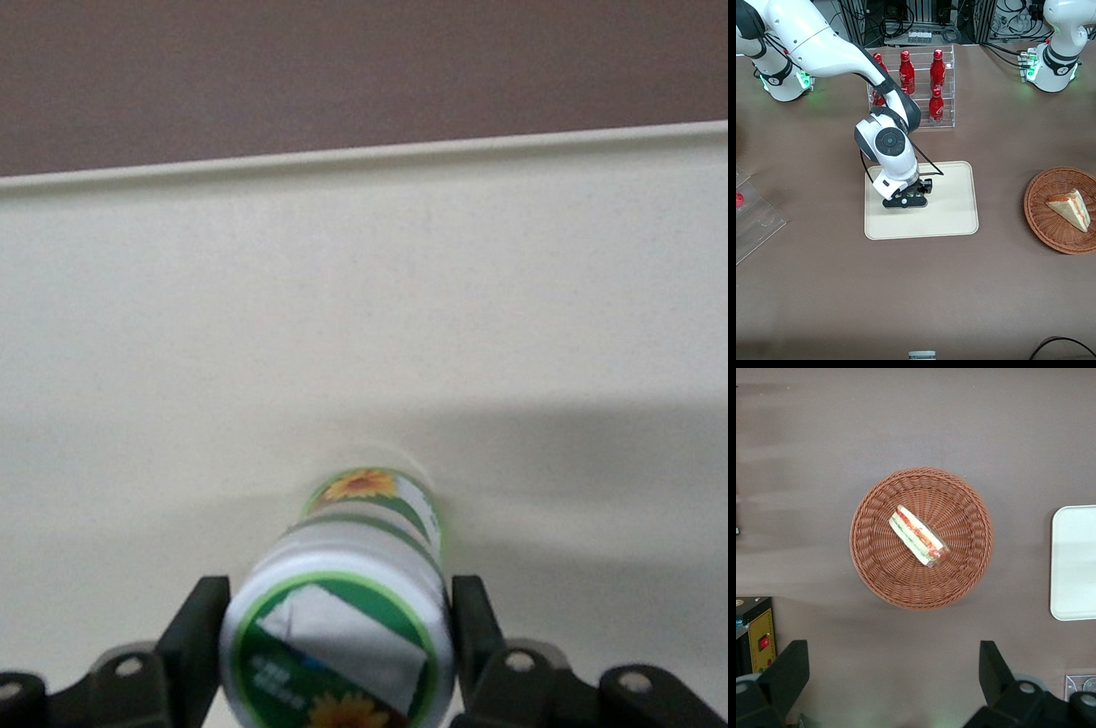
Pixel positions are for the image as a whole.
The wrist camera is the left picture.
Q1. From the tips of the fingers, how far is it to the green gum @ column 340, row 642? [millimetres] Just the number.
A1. 22

